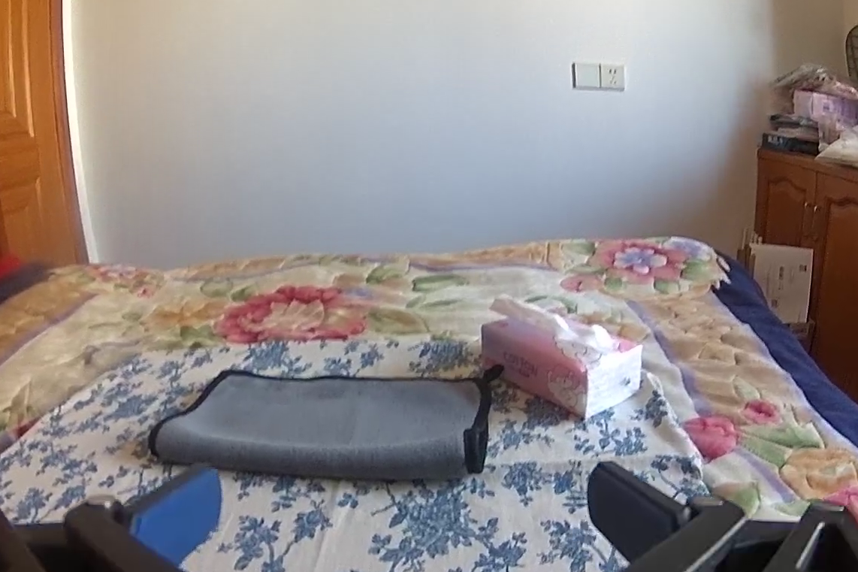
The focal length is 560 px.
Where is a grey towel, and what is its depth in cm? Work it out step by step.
Pixel: (327, 425)
Edge pixels: (158, 424), (486, 426)
Apparent size = sqrt((486 - 158)^2 + (426 - 424)^2) = 328 px
Physical size: about 30.4 cm
Distance = focal length * physical size / apparent size = 560 * 30.4 / 328 = 51.9 cm
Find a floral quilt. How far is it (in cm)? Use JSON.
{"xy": [485, 551], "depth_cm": 35.9}
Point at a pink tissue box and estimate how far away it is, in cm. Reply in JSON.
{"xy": [581, 377], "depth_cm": 50.2}
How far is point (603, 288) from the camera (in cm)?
93.5
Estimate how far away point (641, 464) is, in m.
0.424
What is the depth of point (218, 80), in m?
1.745
